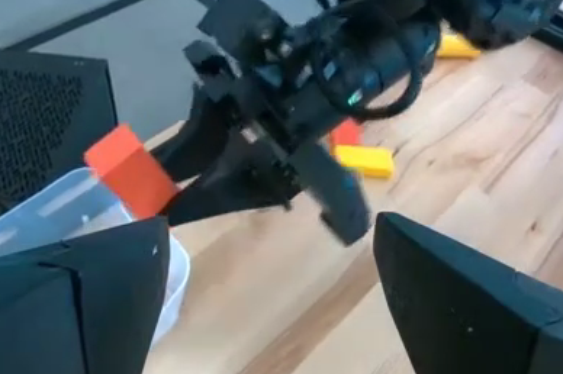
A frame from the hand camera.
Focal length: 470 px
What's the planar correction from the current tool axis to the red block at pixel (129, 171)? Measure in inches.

Shift 2.8 inches to the left and 2.0 inches down.

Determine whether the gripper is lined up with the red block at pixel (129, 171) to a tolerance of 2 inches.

no

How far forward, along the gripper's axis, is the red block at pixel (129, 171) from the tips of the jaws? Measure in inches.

I'd say 6.4 inches.

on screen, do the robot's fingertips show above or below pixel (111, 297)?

The robot's fingertips appear above pixel (111, 297) in the camera image.

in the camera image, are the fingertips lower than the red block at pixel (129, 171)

Yes.

